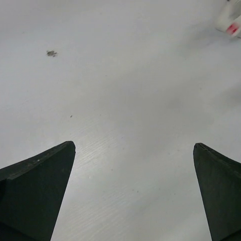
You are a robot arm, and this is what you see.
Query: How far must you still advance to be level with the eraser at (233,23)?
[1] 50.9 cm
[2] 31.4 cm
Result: 2
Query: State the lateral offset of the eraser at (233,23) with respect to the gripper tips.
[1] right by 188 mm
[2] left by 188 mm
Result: 1
